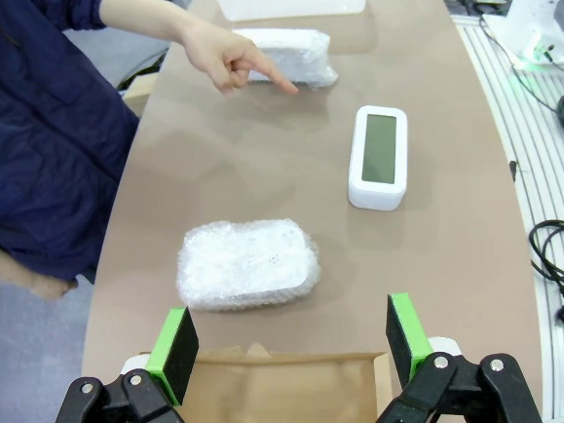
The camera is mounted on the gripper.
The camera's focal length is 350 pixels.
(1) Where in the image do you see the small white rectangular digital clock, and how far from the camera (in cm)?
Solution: 380,157, 42.6 cm
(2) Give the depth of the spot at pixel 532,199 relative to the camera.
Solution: 54.9 cm
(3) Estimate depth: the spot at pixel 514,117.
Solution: 63.5 cm
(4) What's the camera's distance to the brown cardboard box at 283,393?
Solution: 36.0 cm
